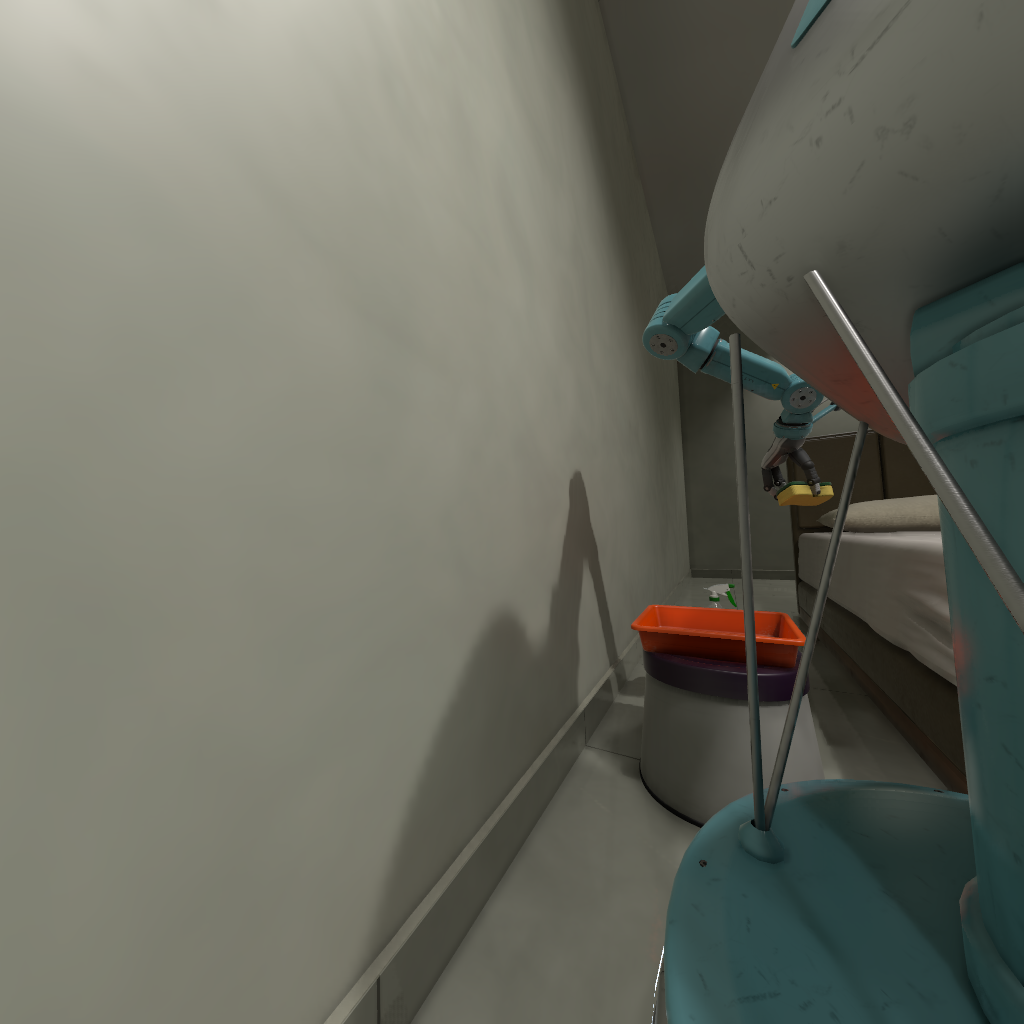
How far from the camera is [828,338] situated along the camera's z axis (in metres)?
0.243

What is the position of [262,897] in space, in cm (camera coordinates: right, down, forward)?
(-19.0, 29.4, 28.2)

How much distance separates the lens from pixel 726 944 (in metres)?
0.204

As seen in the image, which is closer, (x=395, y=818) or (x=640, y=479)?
(x=395, y=818)

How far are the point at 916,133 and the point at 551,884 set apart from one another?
2.602 feet

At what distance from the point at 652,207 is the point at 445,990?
351.9 cm

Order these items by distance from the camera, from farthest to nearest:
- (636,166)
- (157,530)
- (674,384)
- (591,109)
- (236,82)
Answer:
1. (674,384)
2. (636,166)
3. (591,109)
4. (236,82)
5. (157,530)

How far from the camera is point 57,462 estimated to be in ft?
0.679

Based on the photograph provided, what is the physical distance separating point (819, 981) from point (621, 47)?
110.77 inches

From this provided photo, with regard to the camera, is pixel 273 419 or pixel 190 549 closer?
pixel 190 549

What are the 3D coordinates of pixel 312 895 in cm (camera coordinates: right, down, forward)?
(-17.0, 32.6, 31.4)

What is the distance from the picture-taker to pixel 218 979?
0.839 ft

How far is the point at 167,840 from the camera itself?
237mm

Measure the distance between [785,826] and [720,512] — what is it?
387.6 cm

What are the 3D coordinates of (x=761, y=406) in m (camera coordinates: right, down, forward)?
(2.389, -1.010, 3.535)

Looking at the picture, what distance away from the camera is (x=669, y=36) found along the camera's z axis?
1653 millimetres

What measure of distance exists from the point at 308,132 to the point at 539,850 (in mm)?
957

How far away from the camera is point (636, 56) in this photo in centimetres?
171.9

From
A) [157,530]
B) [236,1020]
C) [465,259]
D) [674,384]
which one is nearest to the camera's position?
[157,530]

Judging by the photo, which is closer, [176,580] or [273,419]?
[176,580]

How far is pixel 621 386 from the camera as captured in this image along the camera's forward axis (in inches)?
58.52

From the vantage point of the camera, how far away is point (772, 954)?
19.9 centimetres

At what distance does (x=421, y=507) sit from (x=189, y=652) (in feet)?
0.827
